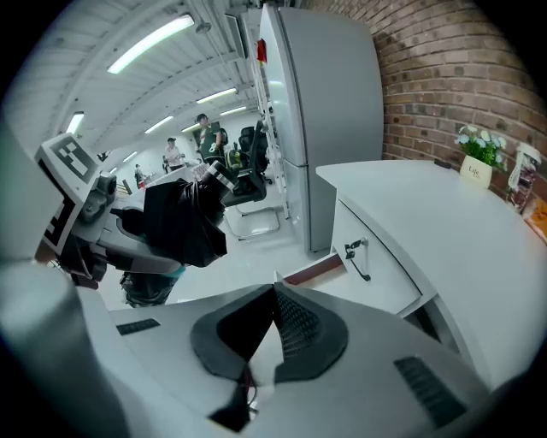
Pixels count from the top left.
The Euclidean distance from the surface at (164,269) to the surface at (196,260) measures 45 millimetres.
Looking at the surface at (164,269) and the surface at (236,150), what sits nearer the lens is the surface at (164,269).
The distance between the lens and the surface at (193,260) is 124 millimetres.
